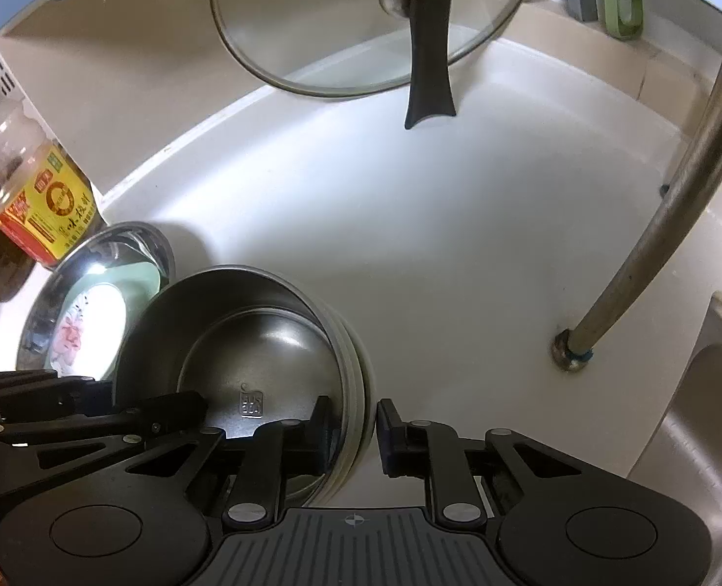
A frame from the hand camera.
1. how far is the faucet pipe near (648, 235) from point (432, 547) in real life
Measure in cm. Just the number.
14.4
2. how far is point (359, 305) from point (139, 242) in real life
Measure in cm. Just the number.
20.3
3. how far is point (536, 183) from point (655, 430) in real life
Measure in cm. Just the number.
23.0
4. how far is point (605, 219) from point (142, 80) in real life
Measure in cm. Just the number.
43.0
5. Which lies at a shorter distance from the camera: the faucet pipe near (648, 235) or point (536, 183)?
faucet pipe near (648, 235)
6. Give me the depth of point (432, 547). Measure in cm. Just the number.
4.6
